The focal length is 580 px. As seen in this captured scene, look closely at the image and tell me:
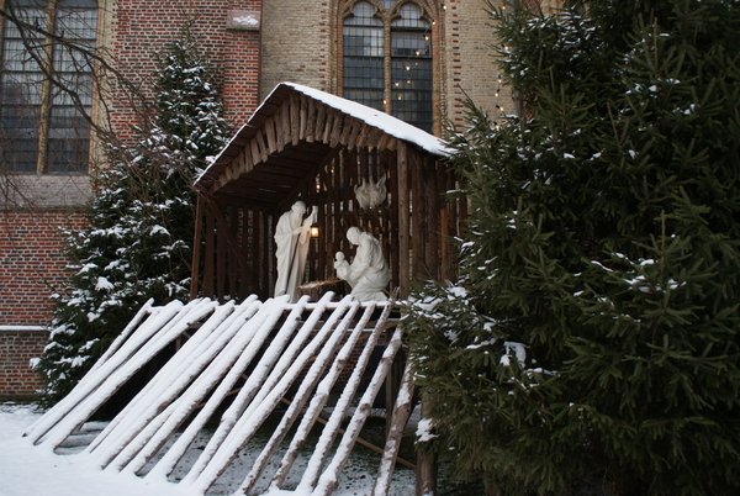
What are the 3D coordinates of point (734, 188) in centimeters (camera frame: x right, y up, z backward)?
(225, 37, -359)

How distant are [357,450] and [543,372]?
12.5 feet

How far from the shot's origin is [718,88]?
3709 mm

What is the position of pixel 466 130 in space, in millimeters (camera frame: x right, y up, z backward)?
(788, 959, -4746)

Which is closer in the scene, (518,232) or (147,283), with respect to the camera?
(518,232)

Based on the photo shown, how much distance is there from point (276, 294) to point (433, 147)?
3.57 m

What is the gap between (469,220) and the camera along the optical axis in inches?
166

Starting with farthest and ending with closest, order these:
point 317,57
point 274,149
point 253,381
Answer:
point 317,57 → point 274,149 → point 253,381

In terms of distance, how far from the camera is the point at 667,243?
3.61 meters

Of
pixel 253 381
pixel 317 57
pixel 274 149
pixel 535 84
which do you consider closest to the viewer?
pixel 535 84

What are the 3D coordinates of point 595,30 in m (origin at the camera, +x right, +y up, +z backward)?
(1.74, 1.69, -4.52)

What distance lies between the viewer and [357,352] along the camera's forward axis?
419 inches

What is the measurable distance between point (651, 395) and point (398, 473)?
3.08 m

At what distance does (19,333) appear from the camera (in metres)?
10.9

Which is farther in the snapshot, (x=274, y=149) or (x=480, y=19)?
(x=480, y=19)

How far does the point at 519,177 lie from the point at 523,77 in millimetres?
991

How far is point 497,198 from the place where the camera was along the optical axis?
13.8ft

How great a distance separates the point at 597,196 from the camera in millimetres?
3971

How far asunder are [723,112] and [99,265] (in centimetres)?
846

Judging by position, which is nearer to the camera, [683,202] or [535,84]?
[683,202]

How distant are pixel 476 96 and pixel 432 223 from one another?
7.13m

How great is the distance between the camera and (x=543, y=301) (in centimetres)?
388

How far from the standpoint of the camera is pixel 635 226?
393 cm
